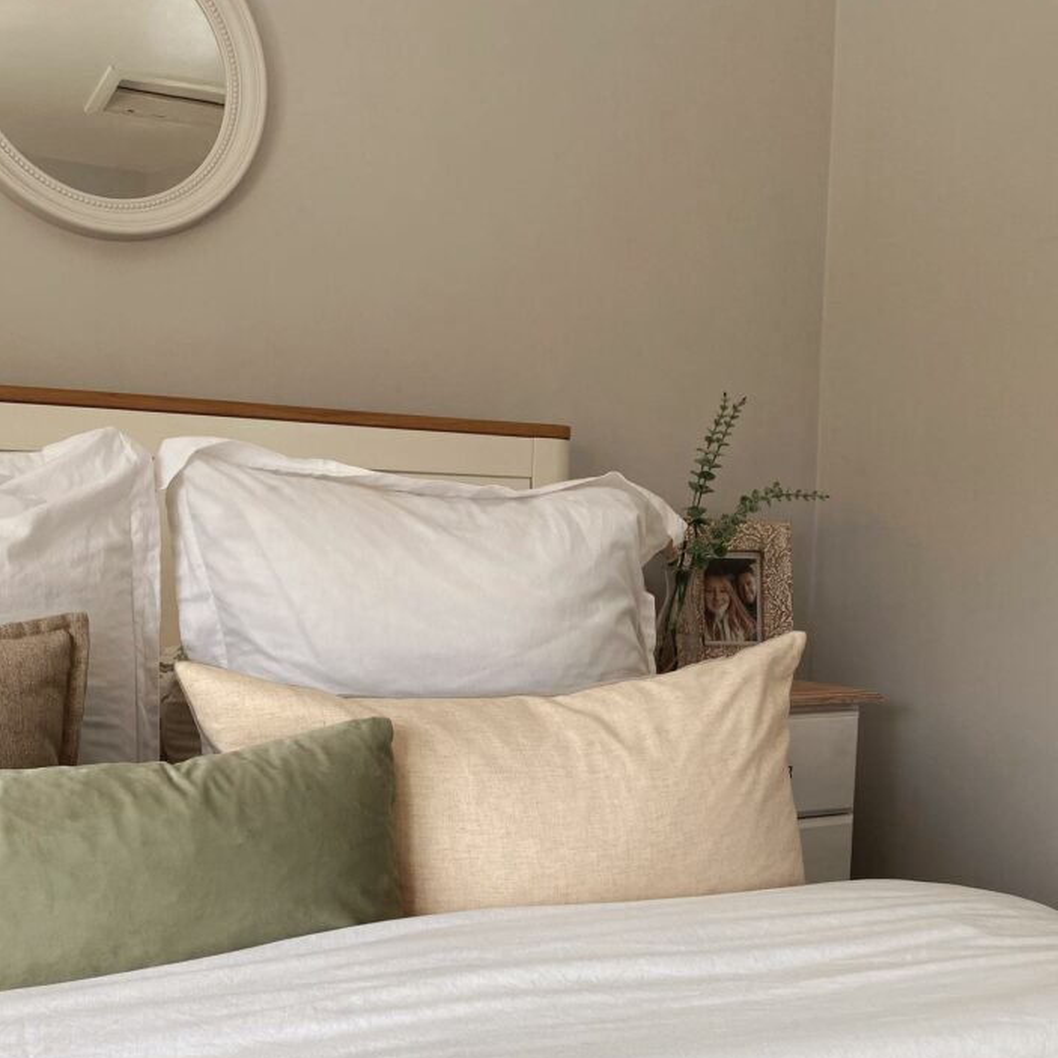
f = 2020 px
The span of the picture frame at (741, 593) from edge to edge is 0.16 meters.
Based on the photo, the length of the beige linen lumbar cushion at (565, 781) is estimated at 0.63 meters.
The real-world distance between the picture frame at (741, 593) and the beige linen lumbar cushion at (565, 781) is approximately 1.03 meters.
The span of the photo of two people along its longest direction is 0.14 meters.
